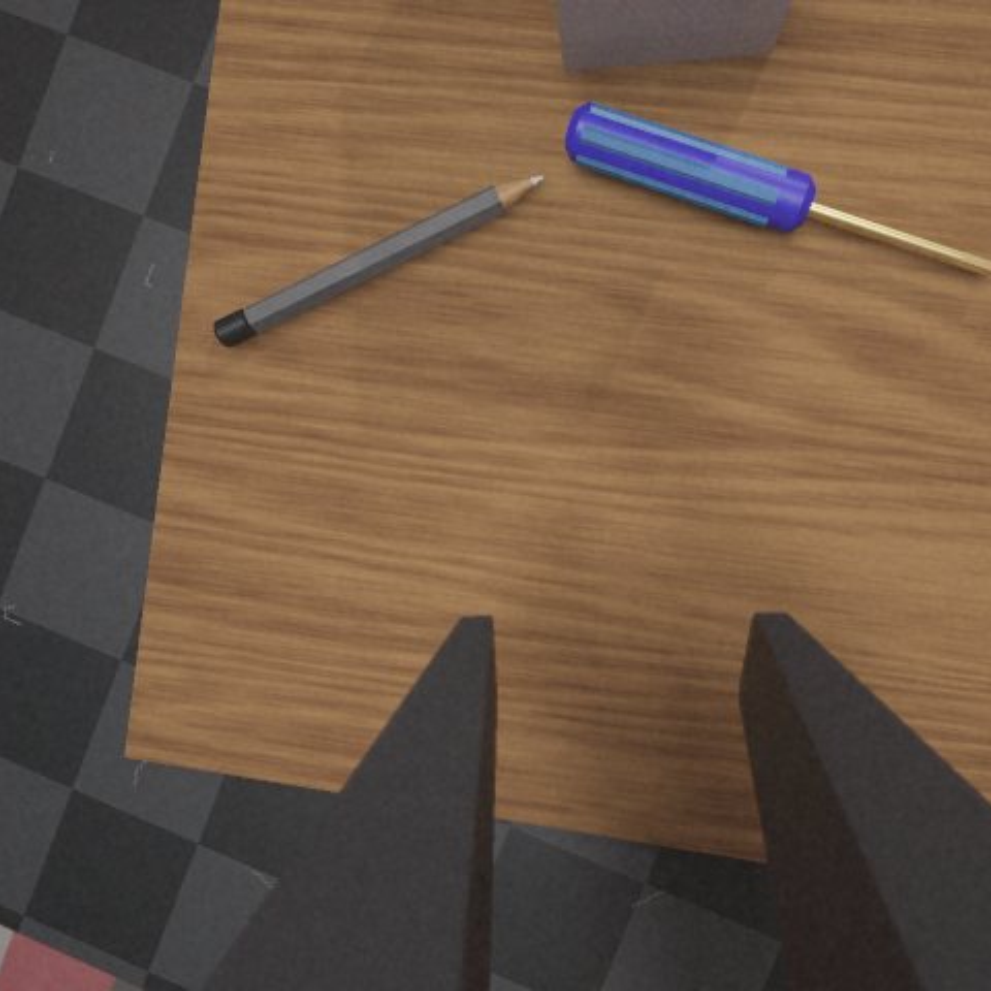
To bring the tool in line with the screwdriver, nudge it right.
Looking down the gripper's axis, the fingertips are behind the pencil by 0.174 m.
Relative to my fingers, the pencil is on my left.
